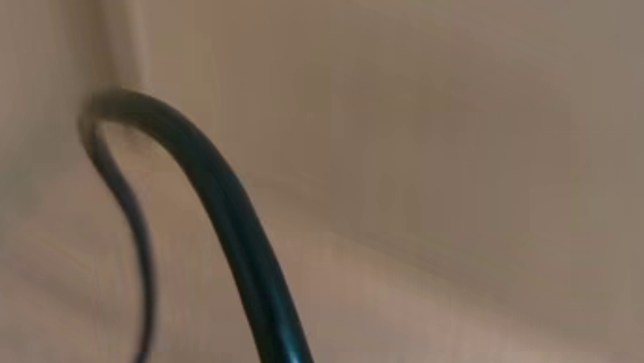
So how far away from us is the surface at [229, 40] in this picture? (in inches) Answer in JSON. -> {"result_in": 15.8}
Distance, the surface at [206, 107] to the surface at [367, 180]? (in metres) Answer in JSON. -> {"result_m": 0.135}
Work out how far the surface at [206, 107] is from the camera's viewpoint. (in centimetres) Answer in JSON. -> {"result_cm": 46.4}
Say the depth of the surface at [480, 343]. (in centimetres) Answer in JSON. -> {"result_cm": 44.9}
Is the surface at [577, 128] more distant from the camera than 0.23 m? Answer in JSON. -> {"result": true}
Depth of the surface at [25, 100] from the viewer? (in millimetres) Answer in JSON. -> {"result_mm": 479}
